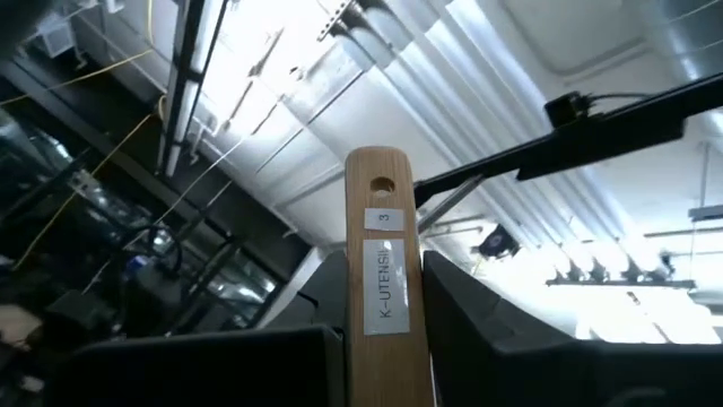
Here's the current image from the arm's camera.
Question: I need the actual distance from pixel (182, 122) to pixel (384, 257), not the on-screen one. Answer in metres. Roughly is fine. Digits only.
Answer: 3.22

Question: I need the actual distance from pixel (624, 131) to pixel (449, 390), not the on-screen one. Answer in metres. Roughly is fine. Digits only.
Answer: 0.57

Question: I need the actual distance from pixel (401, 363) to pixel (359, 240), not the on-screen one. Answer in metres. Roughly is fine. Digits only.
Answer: 0.03

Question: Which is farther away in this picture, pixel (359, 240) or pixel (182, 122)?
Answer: pixel (182, 122)

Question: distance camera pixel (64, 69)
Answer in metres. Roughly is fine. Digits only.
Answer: 4.33

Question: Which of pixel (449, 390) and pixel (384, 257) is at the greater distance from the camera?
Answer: pixel (384, 257)

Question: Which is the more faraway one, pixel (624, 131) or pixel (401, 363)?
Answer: pixel (624, 131)

